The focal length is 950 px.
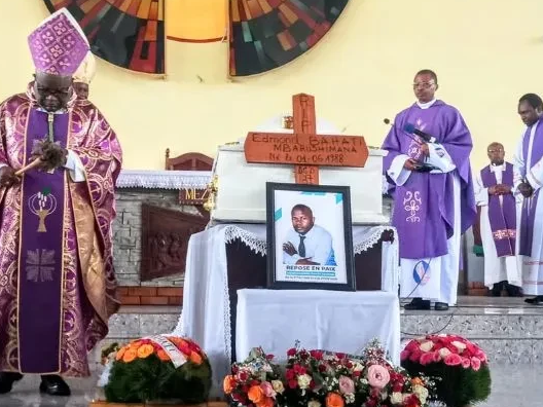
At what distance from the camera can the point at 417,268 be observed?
7.61m

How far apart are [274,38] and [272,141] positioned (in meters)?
6.18

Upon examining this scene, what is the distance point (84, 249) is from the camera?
474cm

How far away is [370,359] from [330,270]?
435 mm

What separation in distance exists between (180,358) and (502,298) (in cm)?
628

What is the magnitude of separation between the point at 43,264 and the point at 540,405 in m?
2.46

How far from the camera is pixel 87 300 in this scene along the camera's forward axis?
477 centimetres

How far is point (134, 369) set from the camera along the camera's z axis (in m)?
3.90

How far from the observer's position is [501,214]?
34.9 ft

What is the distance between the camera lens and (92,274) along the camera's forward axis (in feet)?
15.5

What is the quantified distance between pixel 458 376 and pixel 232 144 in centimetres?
138

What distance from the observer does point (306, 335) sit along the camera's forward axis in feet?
12.8

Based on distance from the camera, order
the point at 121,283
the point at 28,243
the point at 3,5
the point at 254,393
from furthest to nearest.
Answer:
1. the point at 3,5
2. the point at 121,283
3. the point at 28,243
4. the point at 254,393

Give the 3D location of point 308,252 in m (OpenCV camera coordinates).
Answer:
(0.15, 0.21, 4.00)

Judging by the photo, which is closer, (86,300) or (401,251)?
(86,300)

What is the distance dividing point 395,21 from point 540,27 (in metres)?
1.64

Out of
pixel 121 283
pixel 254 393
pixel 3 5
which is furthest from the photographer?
pixel 3 5

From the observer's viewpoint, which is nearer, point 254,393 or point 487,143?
point 254,393

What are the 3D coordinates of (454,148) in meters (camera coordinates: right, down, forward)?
(1.46, -0.44, 7.65)

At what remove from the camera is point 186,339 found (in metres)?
4.08

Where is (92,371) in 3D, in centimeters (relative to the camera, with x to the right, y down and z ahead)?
(-108, 101, 569)

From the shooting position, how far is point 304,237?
401cm

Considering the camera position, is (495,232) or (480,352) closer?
(480,352)
